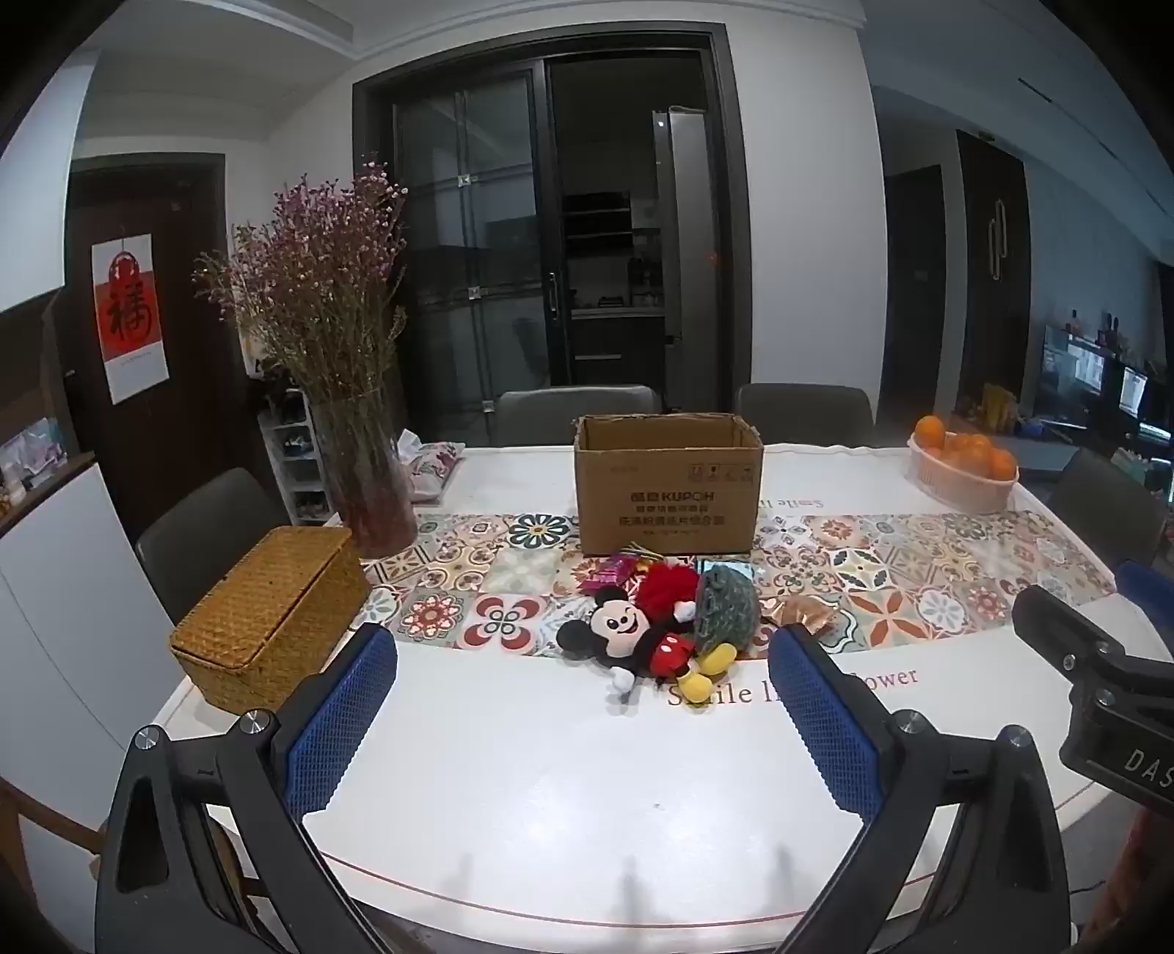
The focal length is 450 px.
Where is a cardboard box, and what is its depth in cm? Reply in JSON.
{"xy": [666, 481], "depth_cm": 53.4}
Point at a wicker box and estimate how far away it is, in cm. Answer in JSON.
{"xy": [266, 627], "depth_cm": 35.6}
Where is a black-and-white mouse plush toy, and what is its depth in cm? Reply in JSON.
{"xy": [633, 647], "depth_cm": 41.1}
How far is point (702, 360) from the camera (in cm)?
183.3
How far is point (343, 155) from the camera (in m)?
1.30
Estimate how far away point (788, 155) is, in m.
1.17
